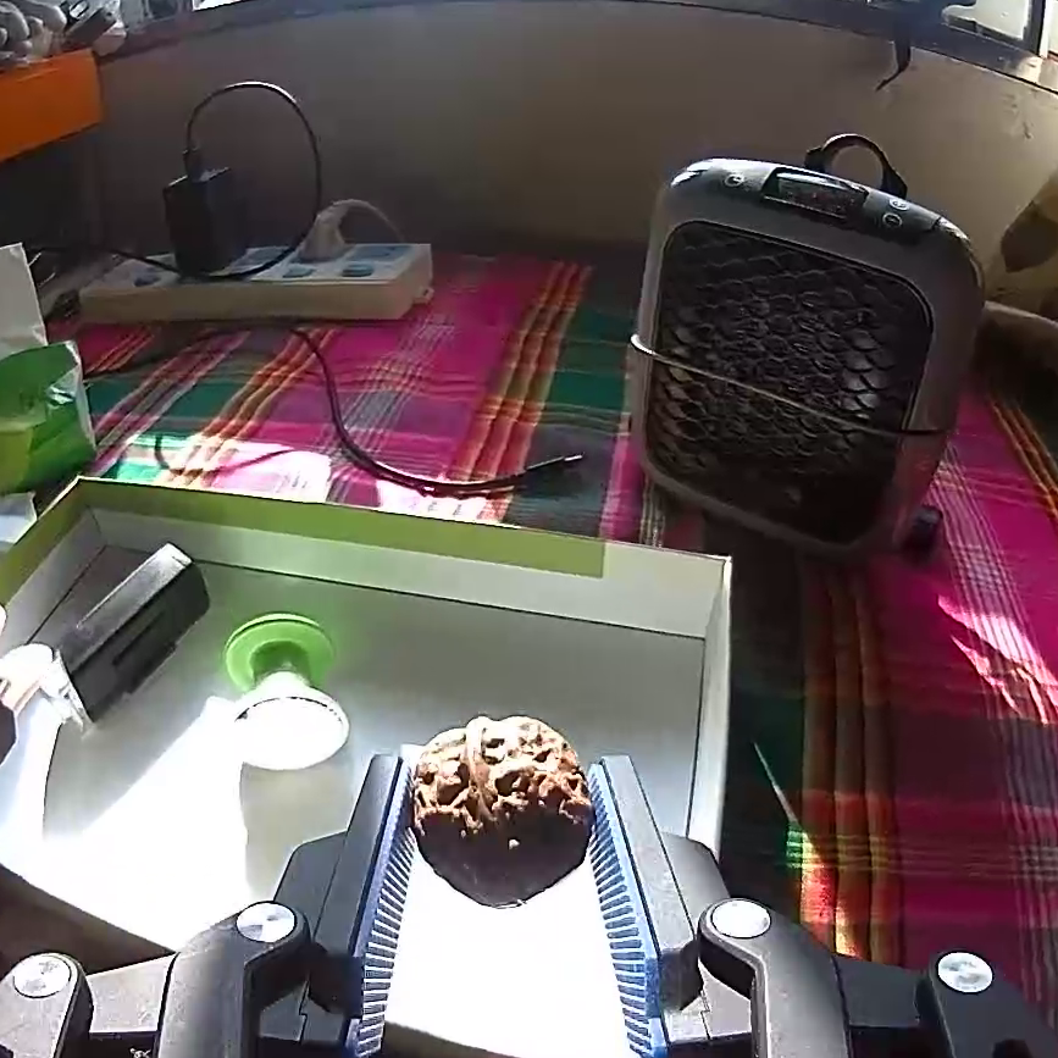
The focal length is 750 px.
As a diptych made by cutting this image in two, which panel shows the part of the plaid cloth near (996,748), right or left?
Answer:
right
With 12 o'clock as straight ahead, which is closer to the direction of the plaid cloth near (996,748) for a viewer in front of the camera looking back at it: 9 o'clock or 3 o'clock?
Answer:
9 o'clock
